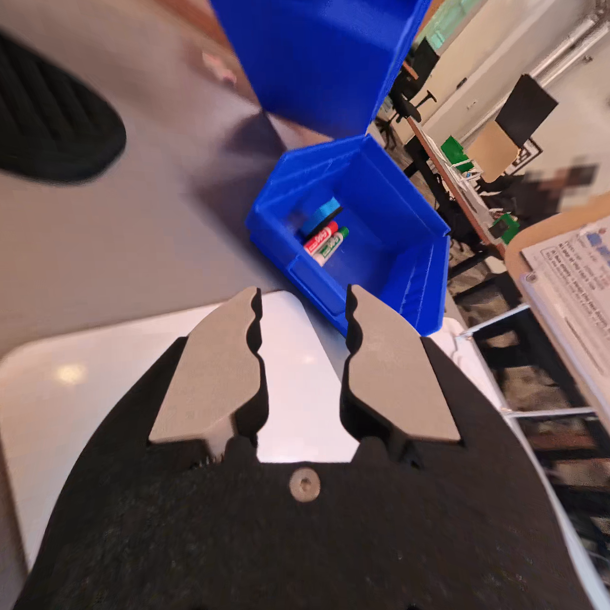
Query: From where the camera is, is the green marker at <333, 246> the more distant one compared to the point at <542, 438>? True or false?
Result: False.
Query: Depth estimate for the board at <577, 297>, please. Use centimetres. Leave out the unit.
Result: 31.8
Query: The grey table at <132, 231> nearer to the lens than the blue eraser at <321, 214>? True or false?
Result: True.
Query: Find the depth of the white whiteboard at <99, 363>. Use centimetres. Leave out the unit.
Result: 16.5
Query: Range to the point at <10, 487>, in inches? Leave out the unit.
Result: 4.9
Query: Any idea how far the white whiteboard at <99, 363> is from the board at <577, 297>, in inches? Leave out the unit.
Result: 19.6
